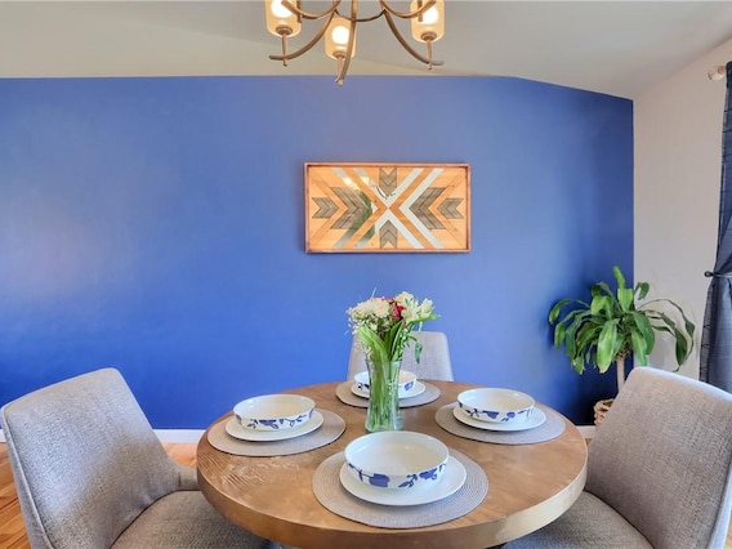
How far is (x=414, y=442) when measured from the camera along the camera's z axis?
985mm

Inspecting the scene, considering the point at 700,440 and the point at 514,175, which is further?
the point at 514,175

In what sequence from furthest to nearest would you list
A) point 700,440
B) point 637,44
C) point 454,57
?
point 454,57 → point 637,44 → point 700,440

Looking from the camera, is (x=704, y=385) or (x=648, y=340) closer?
(x=704, y=385)

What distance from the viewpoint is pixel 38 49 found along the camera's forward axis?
8.44ft

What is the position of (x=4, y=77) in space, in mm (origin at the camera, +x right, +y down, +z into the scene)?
(-2382, -1296, 2736)

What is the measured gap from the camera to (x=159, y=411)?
2784 mm

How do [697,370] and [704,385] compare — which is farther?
[697,370]

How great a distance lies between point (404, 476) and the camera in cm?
80

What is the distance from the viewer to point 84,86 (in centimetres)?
272

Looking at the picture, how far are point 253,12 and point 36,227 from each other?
79.1 inches

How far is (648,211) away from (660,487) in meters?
2.02

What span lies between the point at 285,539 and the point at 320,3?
2313mm

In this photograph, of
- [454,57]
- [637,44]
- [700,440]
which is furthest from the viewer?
[454,57]

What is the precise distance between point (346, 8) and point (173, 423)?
2745 mm

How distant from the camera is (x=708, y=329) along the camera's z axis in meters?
1.89

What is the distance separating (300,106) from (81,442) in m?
2.23

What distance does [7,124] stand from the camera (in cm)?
276

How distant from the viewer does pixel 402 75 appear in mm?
2679

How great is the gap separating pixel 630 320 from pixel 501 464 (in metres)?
1.83

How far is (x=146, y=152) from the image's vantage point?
272 cm

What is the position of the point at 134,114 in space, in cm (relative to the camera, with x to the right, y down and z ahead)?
(-152, -106, 272)

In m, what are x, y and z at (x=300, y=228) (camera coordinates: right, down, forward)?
(-0.43, -0.30, 2.70)
